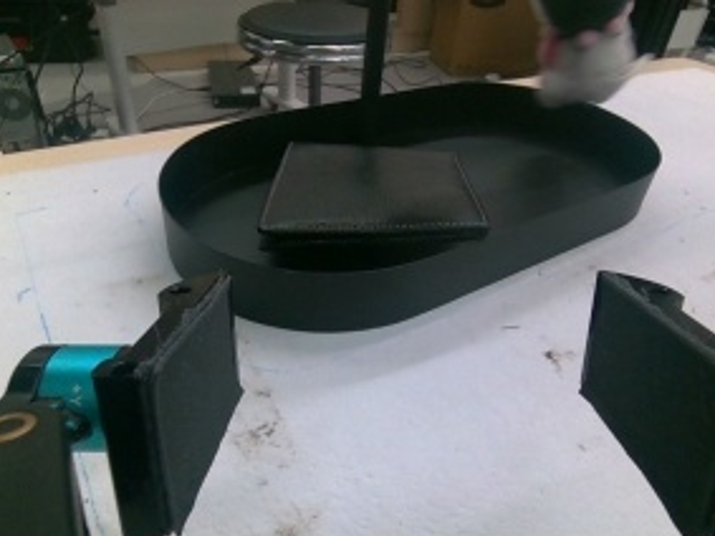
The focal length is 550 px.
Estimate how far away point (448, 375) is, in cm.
21.1
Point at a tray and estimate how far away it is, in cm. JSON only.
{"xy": [559, 165], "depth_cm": 36.3}
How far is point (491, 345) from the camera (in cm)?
22.6
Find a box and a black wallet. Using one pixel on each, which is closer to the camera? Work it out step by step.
Box: at (483, 31), depth: about 241.5 cm
Black wallet: at (357, 195), depth: about 25.4 cm
Comparison: 25.4 < 241.5
Answer: black wallet
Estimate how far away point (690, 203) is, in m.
0.34
